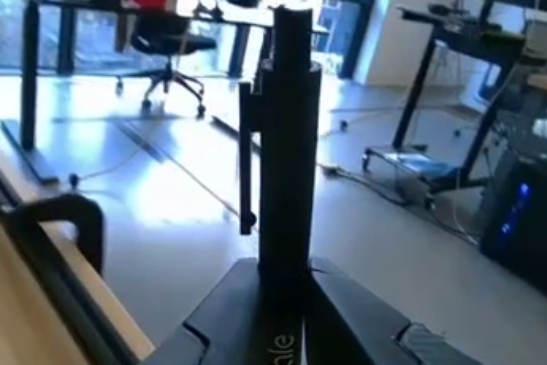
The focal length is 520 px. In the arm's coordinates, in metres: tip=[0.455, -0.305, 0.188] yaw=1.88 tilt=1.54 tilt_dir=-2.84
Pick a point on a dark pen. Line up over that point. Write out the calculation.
Dark pen: pixel (286, 145)
Going straight down, the gripper lands at: (285, 281)
Offset right in the image ≈ -0.008 m
Offset up in the image ≈ -0.006 m, ignoring height (the point only appears above the landing spot because of the viewpoint)
Image right, in the arm's axes = (cos(yaw), sin(yaw)) = (cos(1.88), sin(1.88)) = (-0.304, 0.953)
Image up, in the arm's axes = (-sin(yaw), cos(yaw)) = (-0.953, -0.304)
Move = offset right × image right + offset up × image up = -0.008 × (-0.304, 0.953) + (-0.006) × (-0.953, -0.304) = (0.008, -0.006) m
Goal = tip + move = (0.455, -0.305) + (0.008, -0.006) = (0.463, -0.311) m
Distance to move = √(0.008² + (-0.006)²) = 0.010 m
Lined up already (within 0.02 m)? 0.010 < 0.02, so yes
